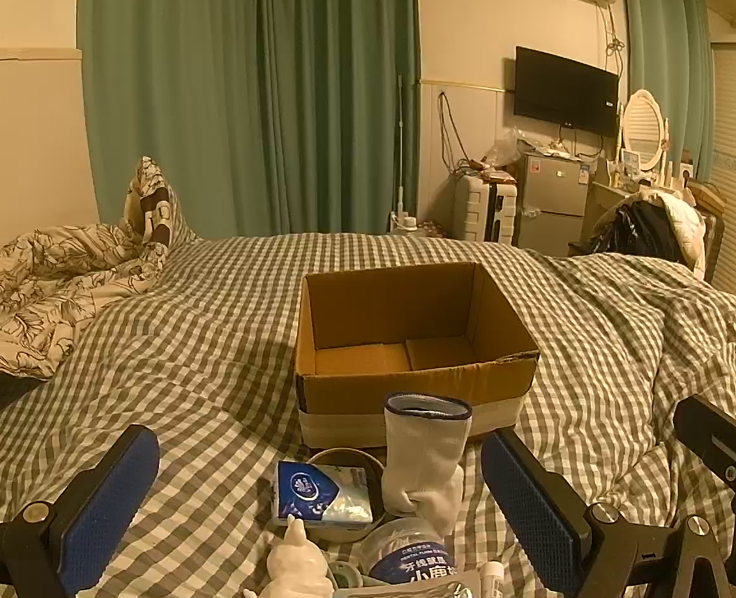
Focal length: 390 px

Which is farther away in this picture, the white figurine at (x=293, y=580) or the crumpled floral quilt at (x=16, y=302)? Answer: crumpled floral quilt
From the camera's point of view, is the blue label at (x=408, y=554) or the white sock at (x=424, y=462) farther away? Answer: white sock
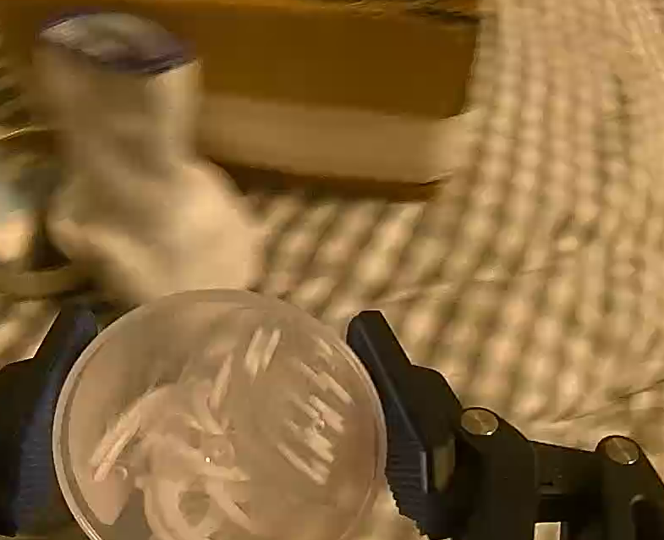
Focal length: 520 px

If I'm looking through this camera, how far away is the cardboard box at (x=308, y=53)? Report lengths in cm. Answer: 17.4
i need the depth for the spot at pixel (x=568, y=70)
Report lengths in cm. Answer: 31.0
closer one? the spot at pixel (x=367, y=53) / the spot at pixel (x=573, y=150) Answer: spot at pixel (x=367, y=53)
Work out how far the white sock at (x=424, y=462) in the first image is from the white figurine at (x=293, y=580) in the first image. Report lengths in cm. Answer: 12.1
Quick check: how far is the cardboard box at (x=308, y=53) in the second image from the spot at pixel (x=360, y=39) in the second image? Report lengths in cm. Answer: 2.0
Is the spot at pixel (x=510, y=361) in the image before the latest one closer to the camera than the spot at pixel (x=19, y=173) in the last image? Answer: no
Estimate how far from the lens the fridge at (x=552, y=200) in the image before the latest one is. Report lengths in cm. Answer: 189.9
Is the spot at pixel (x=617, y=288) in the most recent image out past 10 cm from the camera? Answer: yes
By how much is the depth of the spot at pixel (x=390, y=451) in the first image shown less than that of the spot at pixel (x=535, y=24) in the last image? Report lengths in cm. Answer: 5.9
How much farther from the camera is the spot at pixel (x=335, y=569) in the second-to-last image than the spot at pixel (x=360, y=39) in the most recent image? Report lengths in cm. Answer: 5.4
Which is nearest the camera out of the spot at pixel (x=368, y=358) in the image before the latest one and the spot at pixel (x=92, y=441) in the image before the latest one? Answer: spot at pixel (x=92, y=441) in the image before the latest one
